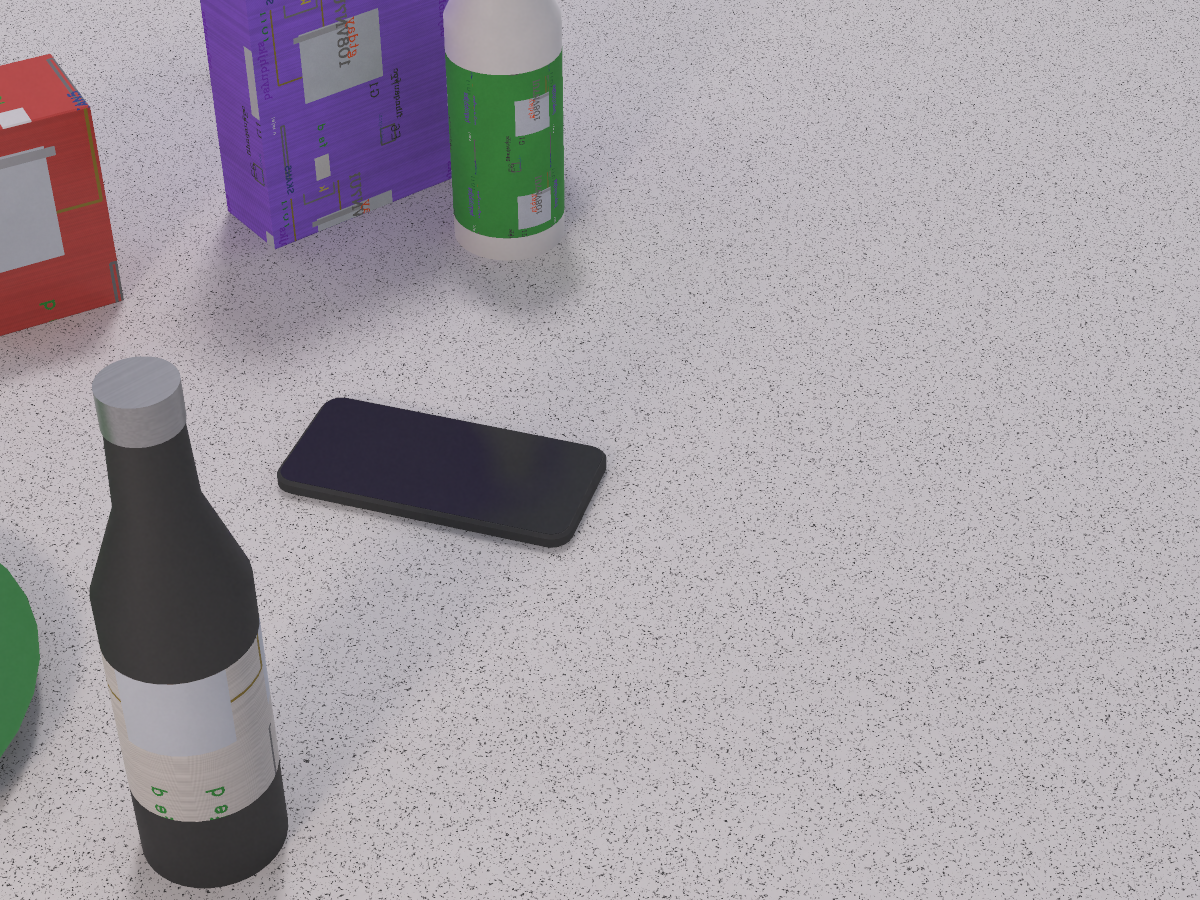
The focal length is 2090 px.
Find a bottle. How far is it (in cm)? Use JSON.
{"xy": [181, 645], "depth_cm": 75.4}
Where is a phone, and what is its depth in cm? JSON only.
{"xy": [444, 471], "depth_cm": 103.0}
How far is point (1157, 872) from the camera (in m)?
0.843
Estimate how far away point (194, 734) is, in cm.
78.3
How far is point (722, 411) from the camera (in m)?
1.081
